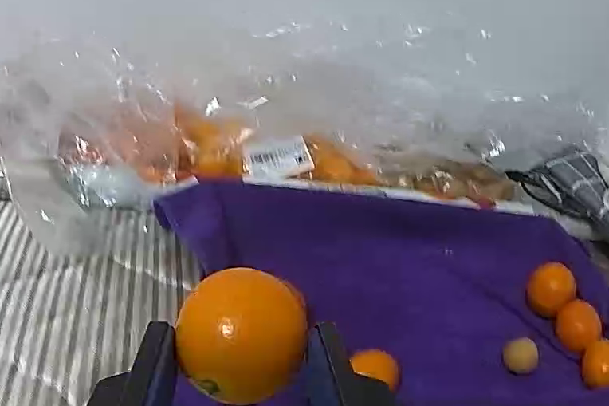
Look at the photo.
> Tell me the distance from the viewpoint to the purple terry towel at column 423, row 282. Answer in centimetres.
34.5 cm or so.
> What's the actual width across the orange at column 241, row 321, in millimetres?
About 30 mm, judging by the image.
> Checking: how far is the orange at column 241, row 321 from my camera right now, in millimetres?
Roughly 107 mm.
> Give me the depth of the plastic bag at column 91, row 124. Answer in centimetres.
About 37.4 cm from the camera.
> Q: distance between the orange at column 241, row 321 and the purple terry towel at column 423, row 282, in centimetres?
About 27.5 cm.
